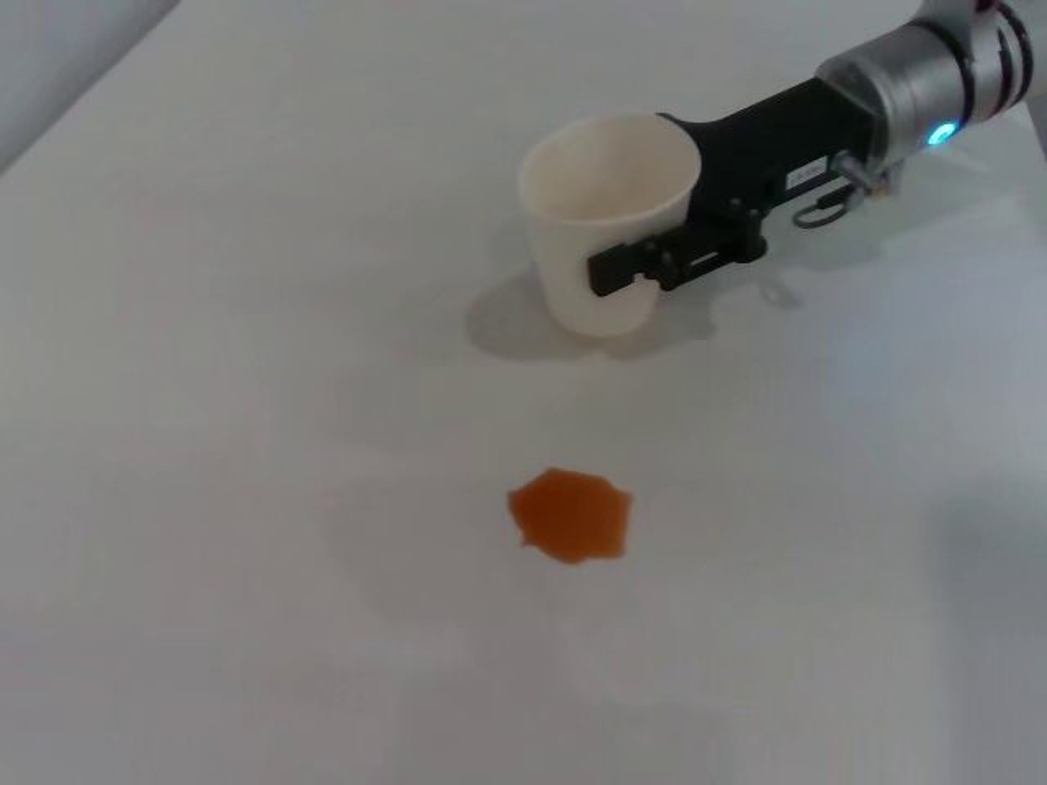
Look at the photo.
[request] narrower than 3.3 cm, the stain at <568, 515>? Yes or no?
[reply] No
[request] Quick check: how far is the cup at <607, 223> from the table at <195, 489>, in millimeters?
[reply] It's about 200 mm.
